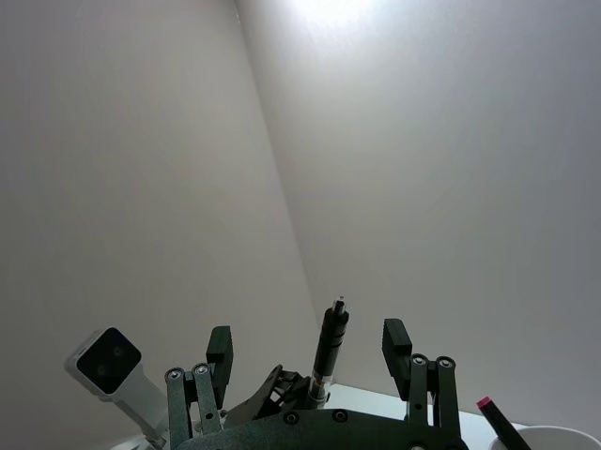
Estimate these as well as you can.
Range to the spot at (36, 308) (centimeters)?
about 54.4 centimeters
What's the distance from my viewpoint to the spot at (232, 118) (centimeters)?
about 88.7 centimeters
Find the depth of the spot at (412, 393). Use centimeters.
about 14.4 centimeters
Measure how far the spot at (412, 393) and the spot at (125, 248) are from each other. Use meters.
about 0.616 meters
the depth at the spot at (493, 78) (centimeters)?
about 51.7 centimeters
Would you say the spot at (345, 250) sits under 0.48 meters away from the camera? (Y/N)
N
